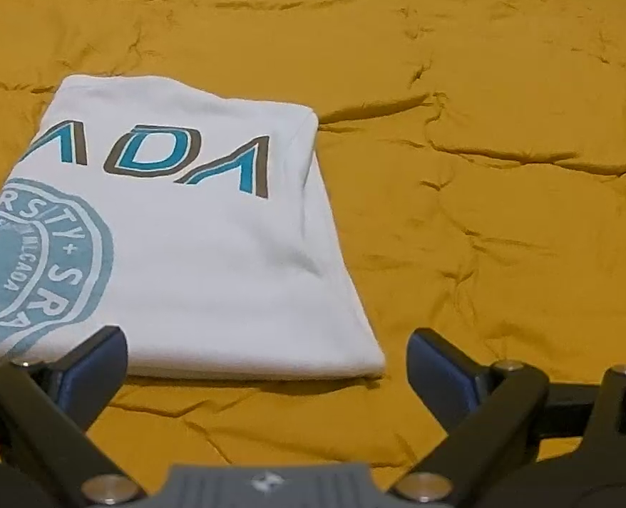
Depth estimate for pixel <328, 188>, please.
44cm.
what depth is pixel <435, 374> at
12cm.
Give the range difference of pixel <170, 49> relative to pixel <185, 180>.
21cm.
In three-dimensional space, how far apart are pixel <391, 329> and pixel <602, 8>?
110cm.
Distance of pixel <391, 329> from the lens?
34cm.
